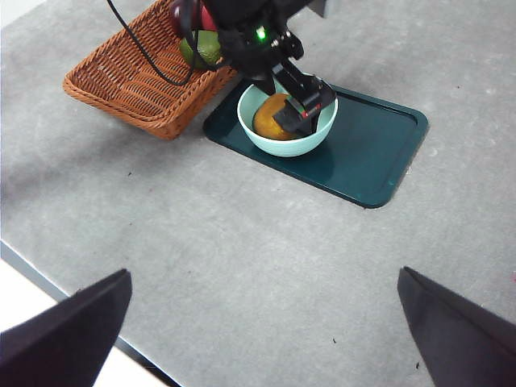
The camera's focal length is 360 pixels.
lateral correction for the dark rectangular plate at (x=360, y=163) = right
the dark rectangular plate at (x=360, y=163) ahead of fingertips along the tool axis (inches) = 12.7
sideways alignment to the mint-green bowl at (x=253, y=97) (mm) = left by 14
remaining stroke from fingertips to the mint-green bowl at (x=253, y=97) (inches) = 14.4
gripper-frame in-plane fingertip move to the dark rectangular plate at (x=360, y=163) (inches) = right by 4.6, down by 2.2
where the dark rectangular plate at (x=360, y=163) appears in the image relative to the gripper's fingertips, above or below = above
